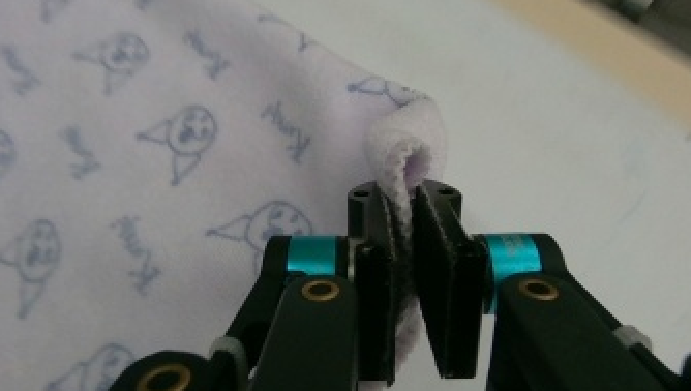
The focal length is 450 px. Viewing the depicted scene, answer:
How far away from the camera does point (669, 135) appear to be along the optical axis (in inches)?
8.41

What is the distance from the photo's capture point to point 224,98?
0.623ft

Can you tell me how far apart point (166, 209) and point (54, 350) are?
5.7 cm

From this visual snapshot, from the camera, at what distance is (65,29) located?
0.207 metres

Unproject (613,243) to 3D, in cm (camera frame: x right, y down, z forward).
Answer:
(11.0, 2.0, 18.1)

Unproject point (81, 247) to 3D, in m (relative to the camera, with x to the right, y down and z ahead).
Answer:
(-0.095, 0.019, 0.163)

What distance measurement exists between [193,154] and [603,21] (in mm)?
253

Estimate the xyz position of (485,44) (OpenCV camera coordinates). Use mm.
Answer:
(74, -80, 238)

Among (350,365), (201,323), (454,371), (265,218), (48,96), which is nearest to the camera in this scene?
(350,365)

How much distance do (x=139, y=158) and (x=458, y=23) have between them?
175 millimetres

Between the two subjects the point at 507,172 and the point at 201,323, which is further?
the point at 507,172

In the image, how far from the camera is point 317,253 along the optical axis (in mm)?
85

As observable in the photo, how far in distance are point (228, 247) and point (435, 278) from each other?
0.097m

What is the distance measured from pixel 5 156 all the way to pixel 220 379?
0.176 m

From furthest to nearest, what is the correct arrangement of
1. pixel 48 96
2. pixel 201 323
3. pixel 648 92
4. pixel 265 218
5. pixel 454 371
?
pixel 648 92 > pixel 48 96 > pixel 265 218 > pixel 201 323 > pixel 454 371

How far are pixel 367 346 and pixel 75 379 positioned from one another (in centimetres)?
9.8

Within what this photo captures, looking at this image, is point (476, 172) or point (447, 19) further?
point (447, 19)

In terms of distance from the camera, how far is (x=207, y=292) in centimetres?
15.0

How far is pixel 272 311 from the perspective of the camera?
7.4 centimetres

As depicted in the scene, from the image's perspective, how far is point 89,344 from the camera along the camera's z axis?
0.138 meters

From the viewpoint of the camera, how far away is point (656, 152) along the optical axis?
0.682 feet

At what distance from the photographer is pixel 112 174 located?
0.582 feet

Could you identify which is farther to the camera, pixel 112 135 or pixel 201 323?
pixel 112 135
